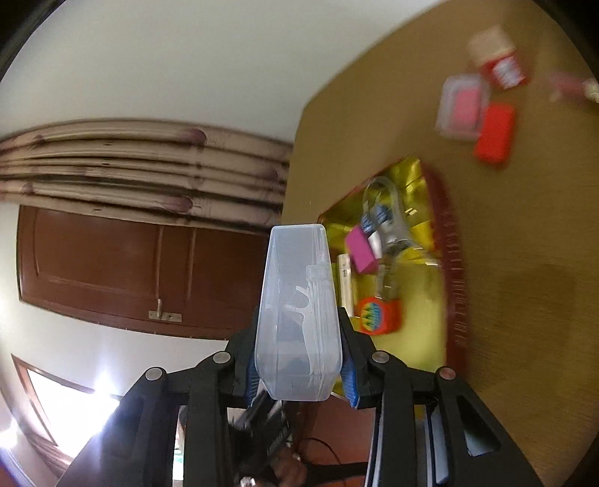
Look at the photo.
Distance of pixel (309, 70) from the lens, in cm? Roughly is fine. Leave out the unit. 44
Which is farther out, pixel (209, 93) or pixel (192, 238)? pixel (192, 238)
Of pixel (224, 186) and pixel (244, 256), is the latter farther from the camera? Yes
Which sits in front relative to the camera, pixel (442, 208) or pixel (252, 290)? pixel (442, 208)
